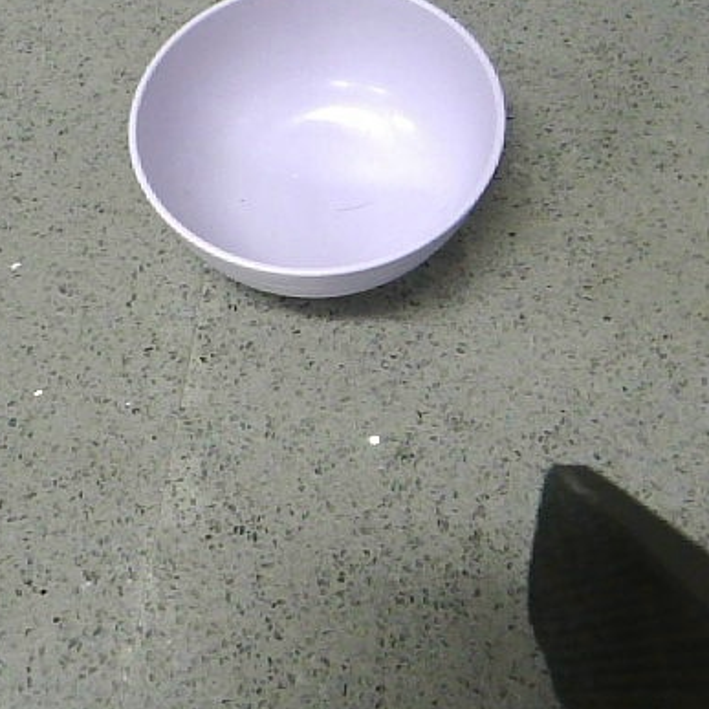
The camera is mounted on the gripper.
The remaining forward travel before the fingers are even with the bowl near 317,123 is 27.3 centimetres.
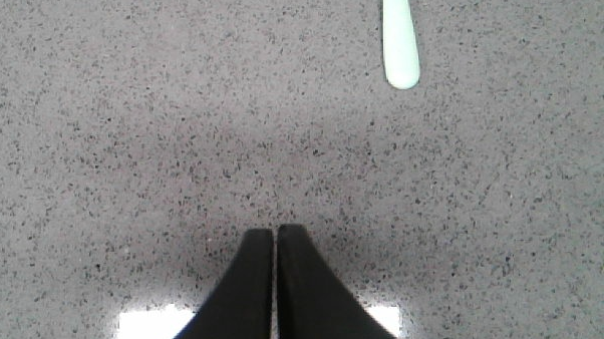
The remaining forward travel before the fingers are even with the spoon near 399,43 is 21.6 centimetres.
